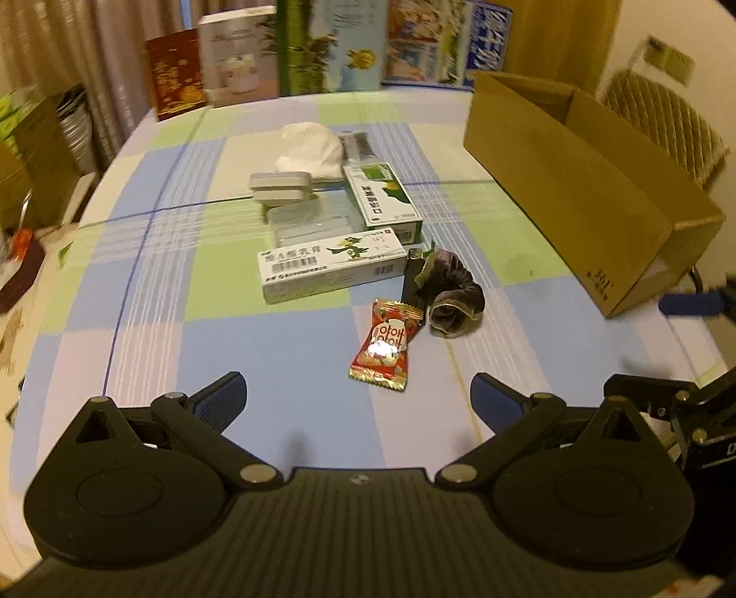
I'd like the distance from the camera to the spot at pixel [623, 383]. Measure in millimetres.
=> Roughly 130 millimetres from the viewpoint.
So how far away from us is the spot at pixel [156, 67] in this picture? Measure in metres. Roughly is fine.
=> Close to 0.44 metres.
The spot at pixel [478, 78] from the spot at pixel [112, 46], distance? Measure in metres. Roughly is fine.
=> roughly 1.52 metres
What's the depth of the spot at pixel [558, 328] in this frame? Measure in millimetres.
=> Estimated at 281 millimetres.
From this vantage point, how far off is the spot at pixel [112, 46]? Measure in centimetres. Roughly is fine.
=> The spot at pixel [112, 46] sits about 89 centimetres away.
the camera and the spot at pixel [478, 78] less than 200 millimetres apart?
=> no
